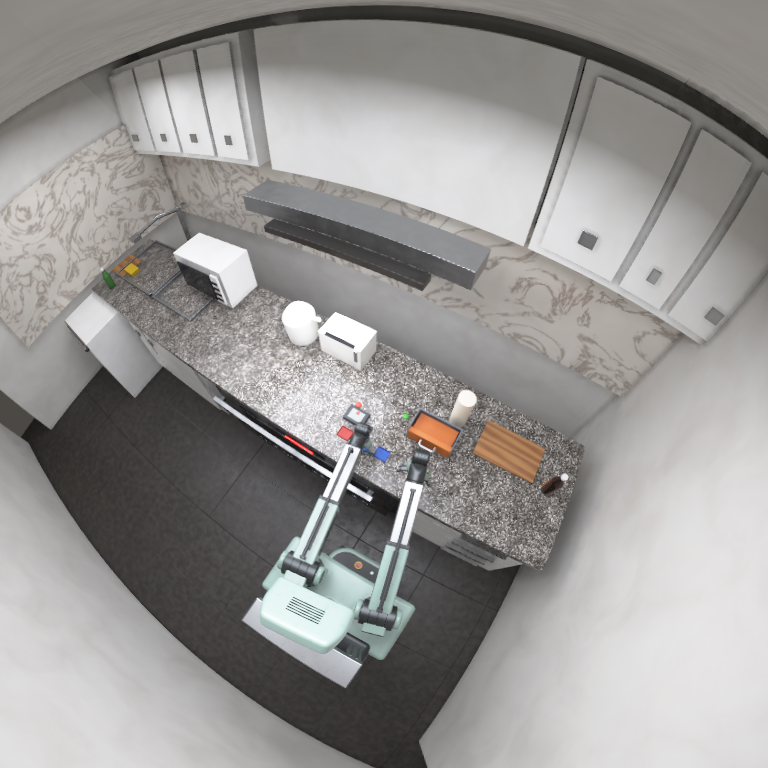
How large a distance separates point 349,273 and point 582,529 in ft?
7.80

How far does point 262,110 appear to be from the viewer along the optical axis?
1608 millimetres

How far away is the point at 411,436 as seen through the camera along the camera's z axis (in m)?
1.82

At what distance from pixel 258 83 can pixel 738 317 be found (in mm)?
2618

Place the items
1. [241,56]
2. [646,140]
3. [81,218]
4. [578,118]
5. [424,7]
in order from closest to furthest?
[646,140] < [578,118] < [424,7] < [241,56] < [81,218]

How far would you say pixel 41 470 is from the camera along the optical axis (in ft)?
7.84

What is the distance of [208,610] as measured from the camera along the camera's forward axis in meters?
2.04

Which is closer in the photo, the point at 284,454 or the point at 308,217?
the point at 308,217

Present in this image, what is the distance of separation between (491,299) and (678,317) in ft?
3.65

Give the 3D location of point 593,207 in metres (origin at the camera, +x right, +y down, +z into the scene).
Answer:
(0.806, -0.679, 1.118)

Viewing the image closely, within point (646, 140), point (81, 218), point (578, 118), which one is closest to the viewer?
point (646, 140)

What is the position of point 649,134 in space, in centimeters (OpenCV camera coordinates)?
(89.2, -83.8, 77.6)

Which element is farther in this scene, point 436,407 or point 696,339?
point 436,407

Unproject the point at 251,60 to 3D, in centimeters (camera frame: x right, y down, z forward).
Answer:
(-71.6, -174.7, 130.8)

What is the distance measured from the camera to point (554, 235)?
131.2 cm

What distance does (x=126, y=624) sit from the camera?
1.55 metres

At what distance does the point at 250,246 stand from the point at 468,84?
8.606ft

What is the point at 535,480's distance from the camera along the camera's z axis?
1.74 meters

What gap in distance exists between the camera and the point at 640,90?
0.69m

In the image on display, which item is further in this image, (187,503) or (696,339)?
(187,503)

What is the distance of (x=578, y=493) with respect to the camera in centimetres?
201.4

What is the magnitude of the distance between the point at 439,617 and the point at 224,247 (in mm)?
2918

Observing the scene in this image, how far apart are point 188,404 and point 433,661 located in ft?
9.37
